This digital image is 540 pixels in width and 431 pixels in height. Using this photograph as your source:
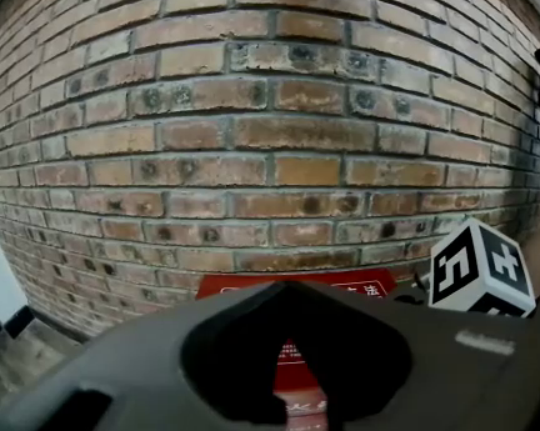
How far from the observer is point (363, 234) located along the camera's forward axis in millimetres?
345

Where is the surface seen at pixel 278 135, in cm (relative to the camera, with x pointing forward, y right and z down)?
(27.3, 1.2, -12.3)

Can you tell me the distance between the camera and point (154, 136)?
27.2cm

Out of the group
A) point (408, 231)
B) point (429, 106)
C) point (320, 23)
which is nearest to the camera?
point (320, 23)

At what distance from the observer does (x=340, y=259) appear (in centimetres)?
36.7

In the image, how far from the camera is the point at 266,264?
0.368 meters

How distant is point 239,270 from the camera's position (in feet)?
1.230

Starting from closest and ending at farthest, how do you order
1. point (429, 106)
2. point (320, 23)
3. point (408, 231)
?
point (320, 23) < point (429, 106) < point (408, 231)

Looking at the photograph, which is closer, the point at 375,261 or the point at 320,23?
the point at 320,23

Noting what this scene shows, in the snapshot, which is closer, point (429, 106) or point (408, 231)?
point (429, 106)

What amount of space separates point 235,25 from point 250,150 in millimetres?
205

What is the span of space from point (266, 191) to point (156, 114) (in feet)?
0.741

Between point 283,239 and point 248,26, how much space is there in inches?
14.35

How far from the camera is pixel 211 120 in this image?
26.4 centimetres

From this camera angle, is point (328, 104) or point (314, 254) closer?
point (328, 104)

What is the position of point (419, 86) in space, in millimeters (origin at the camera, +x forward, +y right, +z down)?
(233, 269, -225)

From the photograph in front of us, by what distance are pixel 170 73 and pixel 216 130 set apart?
12.6 centimetres

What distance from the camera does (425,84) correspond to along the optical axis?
0.229 metres

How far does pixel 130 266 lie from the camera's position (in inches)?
14.99

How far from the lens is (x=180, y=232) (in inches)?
13.44

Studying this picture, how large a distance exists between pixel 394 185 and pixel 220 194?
31.5 centimetres

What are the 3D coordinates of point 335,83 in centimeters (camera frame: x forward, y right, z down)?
(24.0, 10.2, -20.5)

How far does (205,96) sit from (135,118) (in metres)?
0.132
